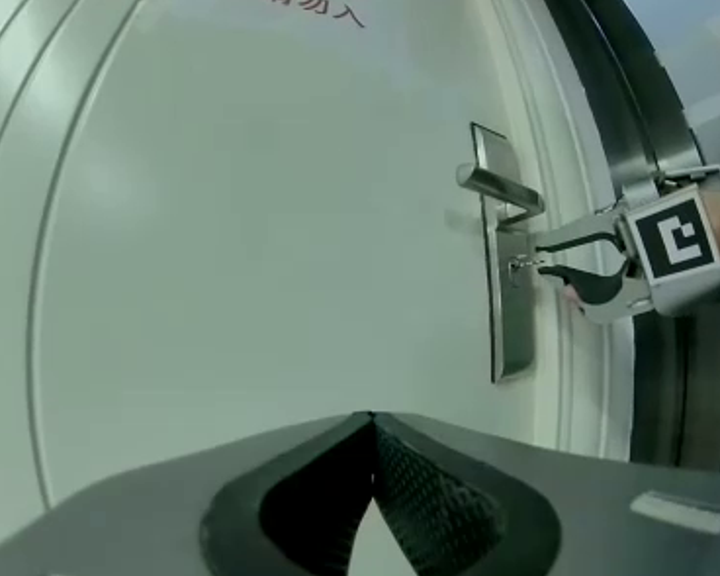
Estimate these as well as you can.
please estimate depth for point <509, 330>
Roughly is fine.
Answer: Point <509, 330> sits about 31 centimeters away.
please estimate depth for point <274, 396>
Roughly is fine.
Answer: Point <274, 396> sits about 21 centimeters away.
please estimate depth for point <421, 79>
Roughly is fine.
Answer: Point <421, 79> sits about 31 centimeters away.
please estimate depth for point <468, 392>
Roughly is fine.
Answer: Point <468, 392> sits about 28 centimeters away.
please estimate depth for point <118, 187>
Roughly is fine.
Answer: Point <118, 187> sits about 18 centimeters away.
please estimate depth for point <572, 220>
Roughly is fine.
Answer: Point <572, 220> sits about 34 centimeters away.
